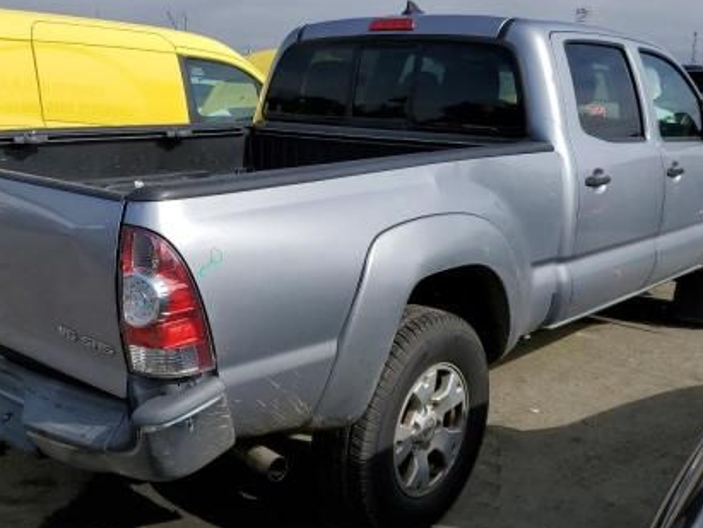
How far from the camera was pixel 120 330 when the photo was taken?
223 centimetres

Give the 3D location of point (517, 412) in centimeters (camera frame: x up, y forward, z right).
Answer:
(-74, 438, 82)

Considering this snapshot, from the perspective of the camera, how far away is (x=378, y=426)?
2842 mm

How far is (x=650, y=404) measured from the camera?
4625 mm

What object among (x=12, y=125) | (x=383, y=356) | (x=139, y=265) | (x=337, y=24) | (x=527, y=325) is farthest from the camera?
(x=12, y=125)

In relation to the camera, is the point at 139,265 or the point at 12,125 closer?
the point at 139,265

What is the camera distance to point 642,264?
4547 millimetres

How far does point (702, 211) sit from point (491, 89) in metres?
1.87

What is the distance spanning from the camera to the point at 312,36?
461cm

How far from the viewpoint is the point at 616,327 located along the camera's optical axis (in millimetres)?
5931

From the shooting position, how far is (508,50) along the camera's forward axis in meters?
3.88

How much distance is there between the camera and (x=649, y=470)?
12.6 ft

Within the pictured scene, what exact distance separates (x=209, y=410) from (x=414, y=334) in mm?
912

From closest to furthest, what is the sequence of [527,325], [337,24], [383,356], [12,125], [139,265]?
[139,265], [383,356], [527,325], [337,24], [12,125]

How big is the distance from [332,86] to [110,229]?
2.53 m

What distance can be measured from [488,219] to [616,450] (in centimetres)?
145

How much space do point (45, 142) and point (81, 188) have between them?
5.77 ft

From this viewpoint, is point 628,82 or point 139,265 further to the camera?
point 628,82

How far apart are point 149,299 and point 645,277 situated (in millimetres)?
3227

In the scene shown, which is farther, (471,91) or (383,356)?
(471,91)

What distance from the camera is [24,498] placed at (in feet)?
10.9

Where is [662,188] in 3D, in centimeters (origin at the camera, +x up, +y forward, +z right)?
(39, 463, 160)

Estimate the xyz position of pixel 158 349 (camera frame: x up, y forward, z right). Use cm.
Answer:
(-22, 220, -50)
